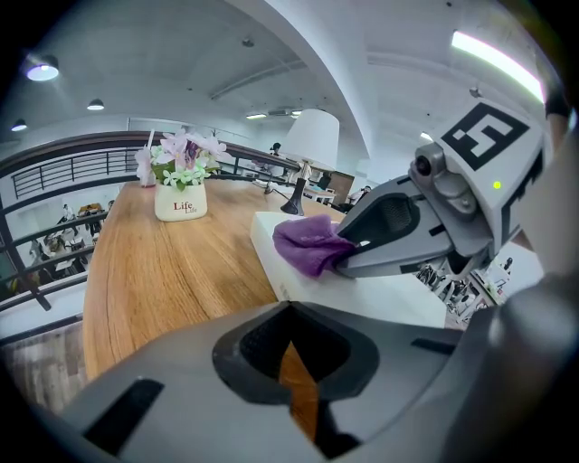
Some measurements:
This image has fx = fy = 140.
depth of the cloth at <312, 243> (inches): 4.7
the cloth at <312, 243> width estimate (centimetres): 7.0
